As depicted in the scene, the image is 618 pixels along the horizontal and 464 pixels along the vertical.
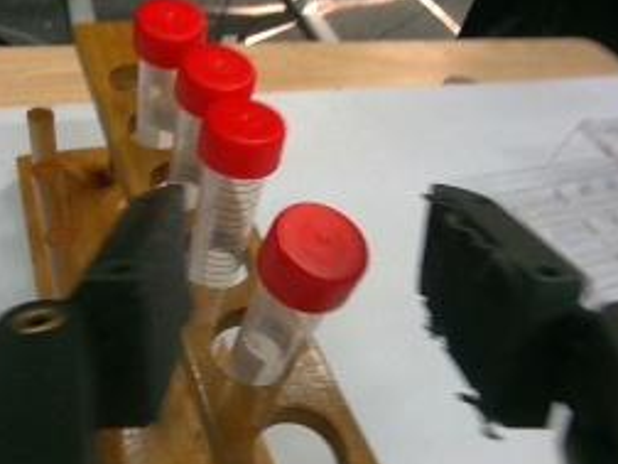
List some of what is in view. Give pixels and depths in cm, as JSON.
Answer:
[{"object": "wooden rack", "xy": [104, 47], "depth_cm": 21.2}]

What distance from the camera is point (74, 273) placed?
16.9cm

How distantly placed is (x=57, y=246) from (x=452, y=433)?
0.179 meters

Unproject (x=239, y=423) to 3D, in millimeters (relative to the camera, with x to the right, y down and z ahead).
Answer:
(-17, 45, 126)

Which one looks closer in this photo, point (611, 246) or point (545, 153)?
point (611, 246)

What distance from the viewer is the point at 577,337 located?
76 millimetres

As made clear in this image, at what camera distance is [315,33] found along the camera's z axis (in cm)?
168.7

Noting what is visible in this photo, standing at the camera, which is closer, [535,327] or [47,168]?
[535,327]

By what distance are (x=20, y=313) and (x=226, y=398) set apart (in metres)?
0.072

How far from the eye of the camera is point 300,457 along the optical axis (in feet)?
0.692

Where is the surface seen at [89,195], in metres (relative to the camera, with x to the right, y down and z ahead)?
(-0.106, -0.018, 0.248)

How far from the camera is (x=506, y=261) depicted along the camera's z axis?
80 mm

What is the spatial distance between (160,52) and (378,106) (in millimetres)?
265

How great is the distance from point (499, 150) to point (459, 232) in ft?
1.074

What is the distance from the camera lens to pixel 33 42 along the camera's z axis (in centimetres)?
133.7

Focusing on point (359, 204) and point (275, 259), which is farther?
point (359, 204)

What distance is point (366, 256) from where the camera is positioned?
3.63 inches

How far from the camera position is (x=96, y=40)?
0.214 metres
